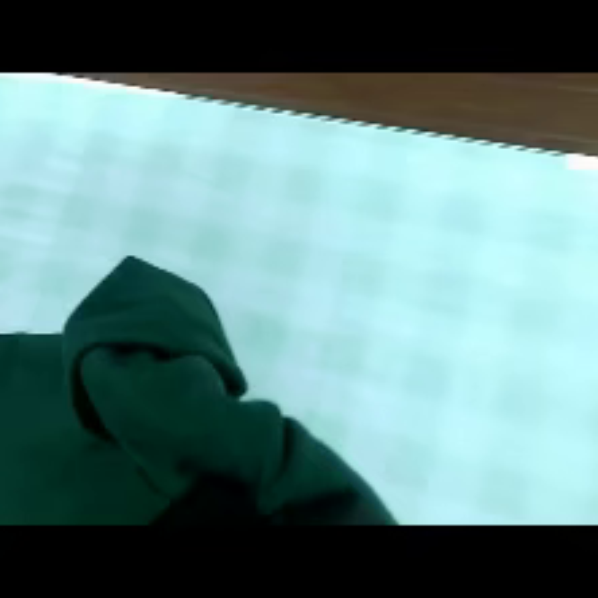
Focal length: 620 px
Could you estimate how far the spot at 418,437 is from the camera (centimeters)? That's 55.6 cm.
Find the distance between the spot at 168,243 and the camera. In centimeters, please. Its depth is about 65.2 cm.
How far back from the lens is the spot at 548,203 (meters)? 0.613 m, roughly.
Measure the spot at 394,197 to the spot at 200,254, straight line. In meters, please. Just about 0.206 m.
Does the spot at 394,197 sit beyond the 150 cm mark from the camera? Nope
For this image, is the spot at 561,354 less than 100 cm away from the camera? Yep
